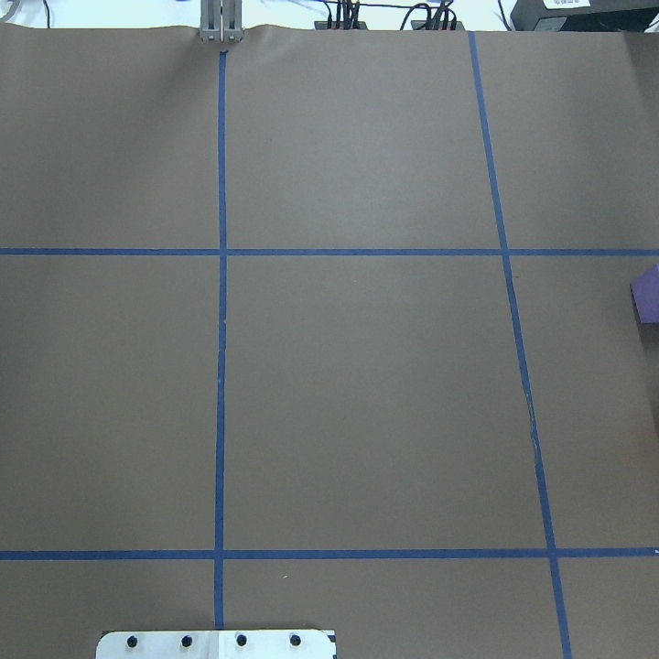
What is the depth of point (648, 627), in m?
0.738
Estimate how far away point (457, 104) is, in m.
0.995
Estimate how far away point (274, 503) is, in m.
0.783
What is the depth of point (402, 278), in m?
0.891
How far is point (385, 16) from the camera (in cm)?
120.0
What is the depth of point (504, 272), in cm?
89.4
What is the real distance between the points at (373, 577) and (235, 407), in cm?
26.1
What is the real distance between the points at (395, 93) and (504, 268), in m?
0.328
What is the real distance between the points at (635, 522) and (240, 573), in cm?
48.6
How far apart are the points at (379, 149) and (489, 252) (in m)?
0.226
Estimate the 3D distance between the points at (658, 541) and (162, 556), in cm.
59.6
